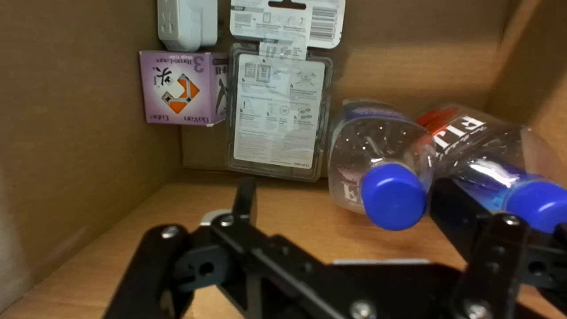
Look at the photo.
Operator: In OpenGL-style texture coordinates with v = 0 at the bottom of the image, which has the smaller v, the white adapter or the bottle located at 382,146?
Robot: the bottle
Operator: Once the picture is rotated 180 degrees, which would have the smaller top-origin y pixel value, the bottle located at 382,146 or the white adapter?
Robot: the bottle
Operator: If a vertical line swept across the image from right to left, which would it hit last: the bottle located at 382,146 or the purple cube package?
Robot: the purple cube package
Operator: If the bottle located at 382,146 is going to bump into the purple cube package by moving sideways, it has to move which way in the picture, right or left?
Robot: left
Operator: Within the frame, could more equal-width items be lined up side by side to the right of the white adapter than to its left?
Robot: yes
